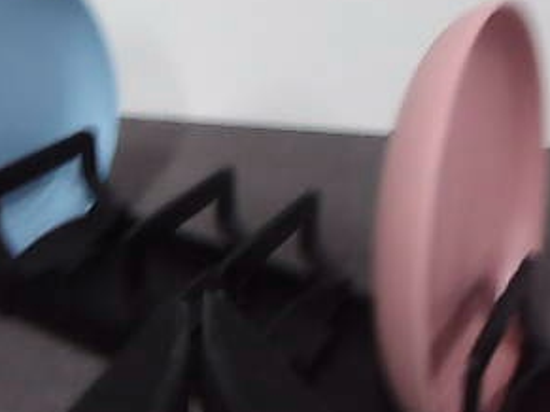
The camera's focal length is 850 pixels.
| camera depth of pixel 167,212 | 0.452 m |
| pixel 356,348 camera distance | 0.480 m |
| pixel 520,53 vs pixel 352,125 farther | Pixel 352,125 |
